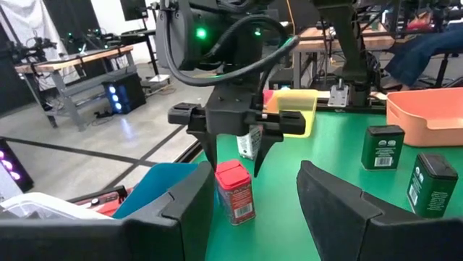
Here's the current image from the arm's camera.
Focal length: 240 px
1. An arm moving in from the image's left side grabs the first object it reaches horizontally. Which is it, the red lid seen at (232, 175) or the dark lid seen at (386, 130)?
The red lid
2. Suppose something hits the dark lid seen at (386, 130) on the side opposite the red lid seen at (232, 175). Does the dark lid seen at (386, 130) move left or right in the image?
Left
